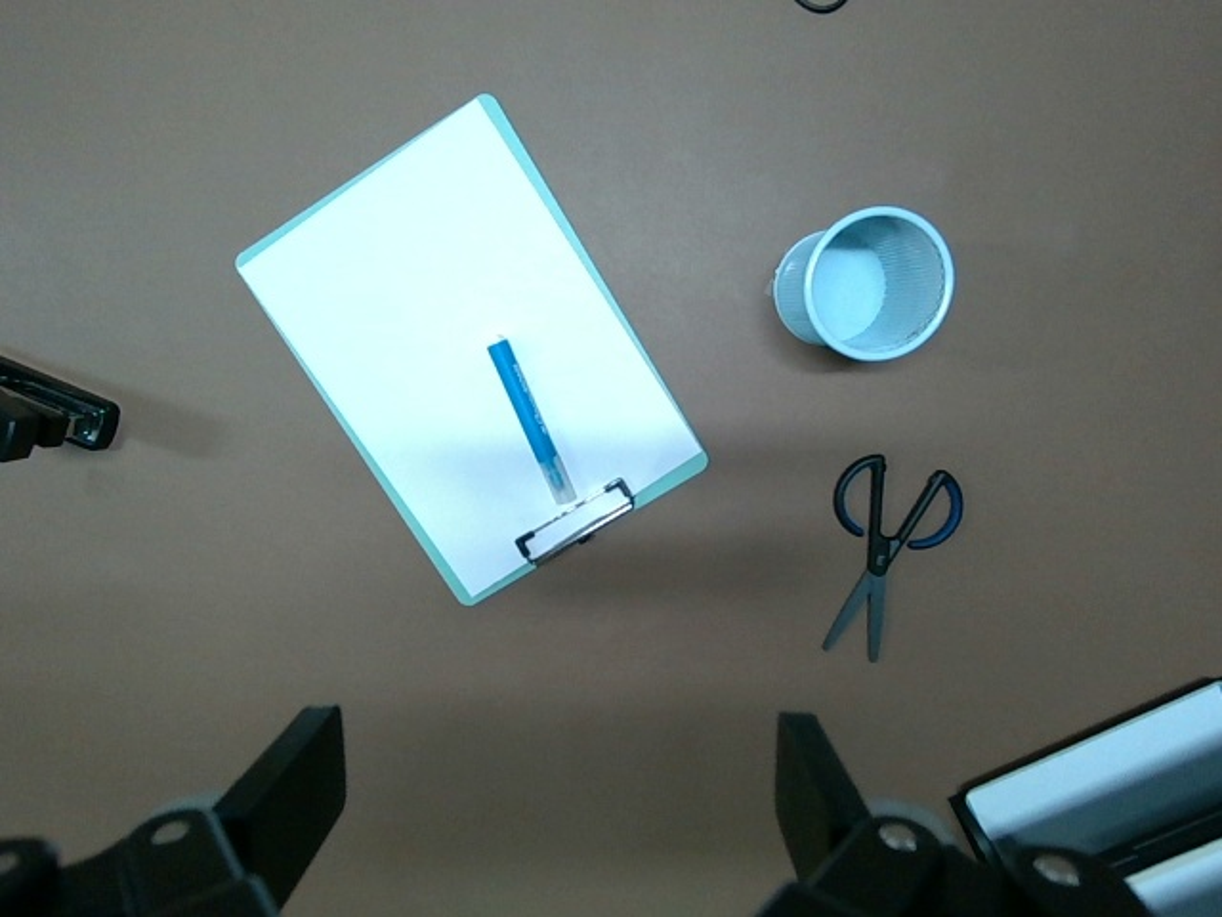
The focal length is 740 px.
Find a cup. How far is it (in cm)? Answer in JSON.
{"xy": [863, 287], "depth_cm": 52.8}
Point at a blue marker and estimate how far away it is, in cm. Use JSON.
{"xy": [503, 354], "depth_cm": 52.8}
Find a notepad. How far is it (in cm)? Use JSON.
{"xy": [443, 253], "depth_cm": 53.0}
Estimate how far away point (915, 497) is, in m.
0.562
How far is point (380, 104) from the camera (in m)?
0.514
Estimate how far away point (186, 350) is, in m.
0.543
